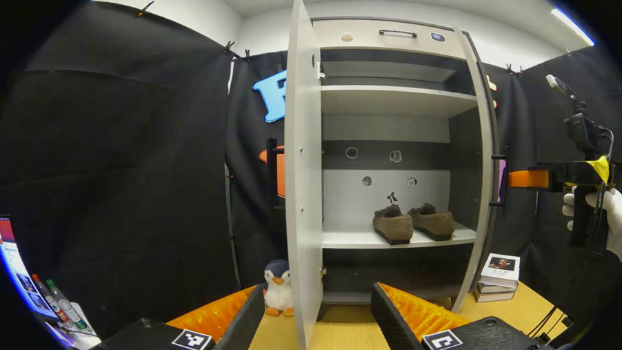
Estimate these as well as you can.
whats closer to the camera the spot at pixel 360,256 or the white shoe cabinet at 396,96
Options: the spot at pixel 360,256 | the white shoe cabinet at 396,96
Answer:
the white shoe cabinet at 396,96
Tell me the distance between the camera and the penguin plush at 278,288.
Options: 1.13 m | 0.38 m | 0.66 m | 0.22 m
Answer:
0.66 m
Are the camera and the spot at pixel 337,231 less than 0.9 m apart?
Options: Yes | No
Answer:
Yes
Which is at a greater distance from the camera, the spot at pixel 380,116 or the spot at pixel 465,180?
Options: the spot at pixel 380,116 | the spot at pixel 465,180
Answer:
the spot at pixel 380,116
